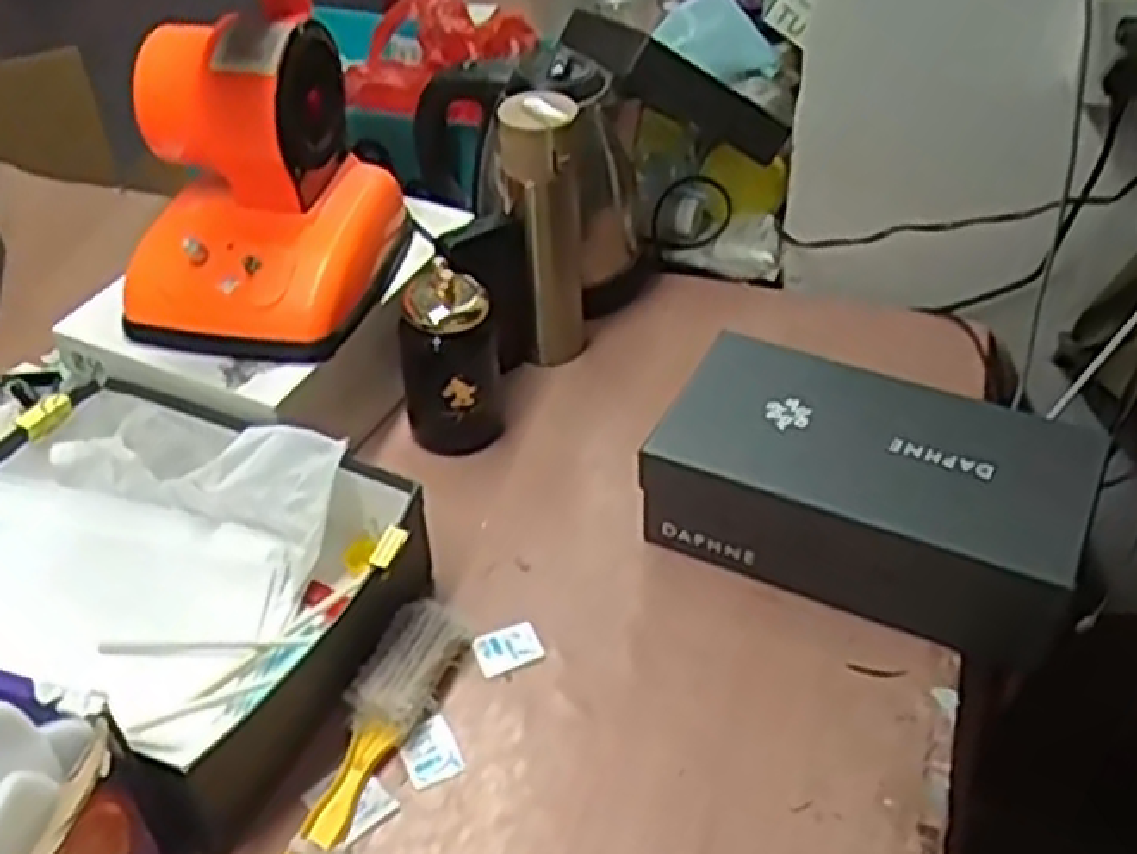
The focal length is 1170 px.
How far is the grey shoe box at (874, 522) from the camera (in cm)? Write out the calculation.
Opposite edges: (643, 443), (1082, 558)
Real size ~ 33.0 cm
Size in the image = sqrt((1082 - 643)**2 + (558 - 443)**2) = 454 px
Depth = focal length * real size / size in the image = 1170 * 33.0 / 454 = 85.0 cm
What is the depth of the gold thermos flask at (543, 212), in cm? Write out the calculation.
Opposite edges: (537, 91), (544, 366)
Real size ~ 23.5 cm
Size in the image = sqrt((544 - 537)**2 + (366 - 91)**2) = 275 px
Depth = focal length * real size / size in the image = 1170 * 23.5 / 275 = 100.0 cm
